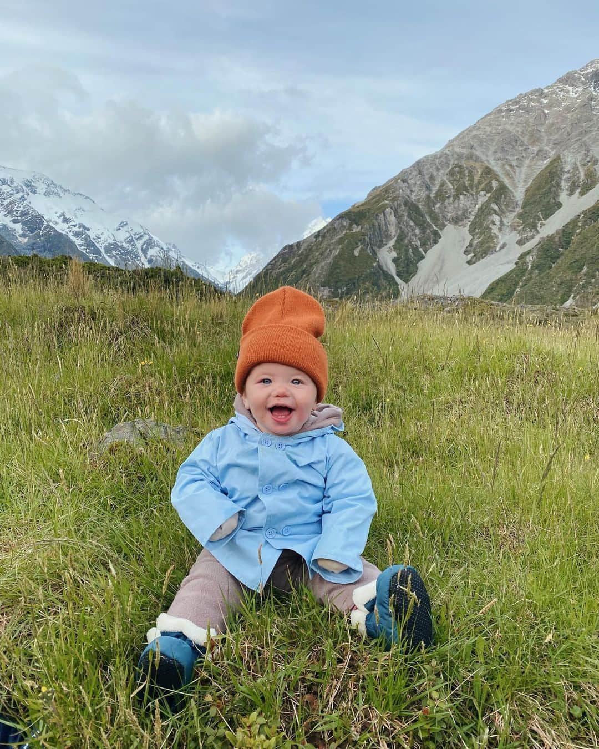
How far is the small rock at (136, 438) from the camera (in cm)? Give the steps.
Edges: (102, 437), (188, 431)
Actual size ≈ 20.0 cm
Size in the image = sqrt((188 - 102)^2 + (437 - 431)^2) = 86 px
Focal length ≈ 510 px
Distance from the camera = focal length * actual size / size in the image = 510 * 20.0 / 86 = 118.6 cm
